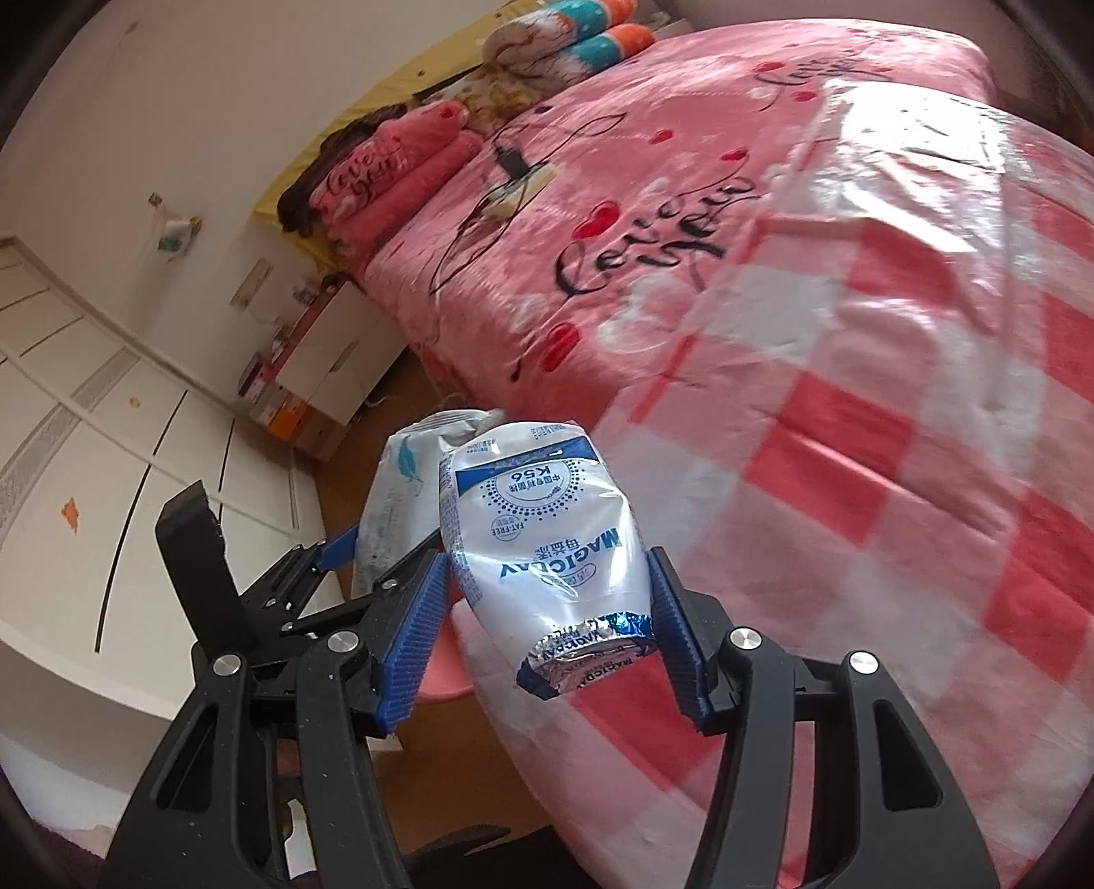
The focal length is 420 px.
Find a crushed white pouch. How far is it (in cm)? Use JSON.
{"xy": [547, 539], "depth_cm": 11.0}
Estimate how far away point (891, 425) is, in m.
0.122
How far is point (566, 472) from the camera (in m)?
0.124
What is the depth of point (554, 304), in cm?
45.6
